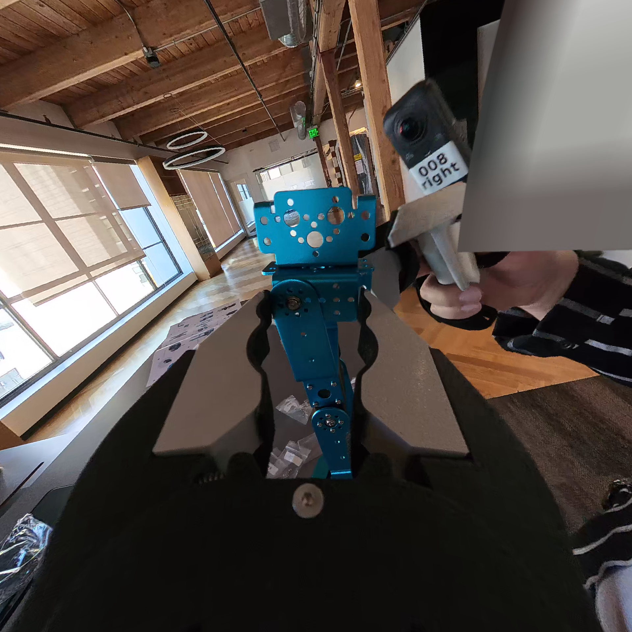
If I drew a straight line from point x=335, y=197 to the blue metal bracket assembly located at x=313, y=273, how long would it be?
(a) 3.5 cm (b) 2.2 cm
(a) 3.5 cm
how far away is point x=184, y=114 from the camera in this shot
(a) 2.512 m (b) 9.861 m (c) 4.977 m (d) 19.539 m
(c) 4.977 m
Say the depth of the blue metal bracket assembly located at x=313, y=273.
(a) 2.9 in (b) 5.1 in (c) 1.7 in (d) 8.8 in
(b) 5.1 in
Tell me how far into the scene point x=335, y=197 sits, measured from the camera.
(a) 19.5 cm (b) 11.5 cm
(b) 11.5 cm
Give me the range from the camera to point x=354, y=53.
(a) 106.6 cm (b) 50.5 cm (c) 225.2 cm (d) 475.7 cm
(d) 475.7 cm
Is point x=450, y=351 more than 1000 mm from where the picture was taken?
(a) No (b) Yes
(b) Yes
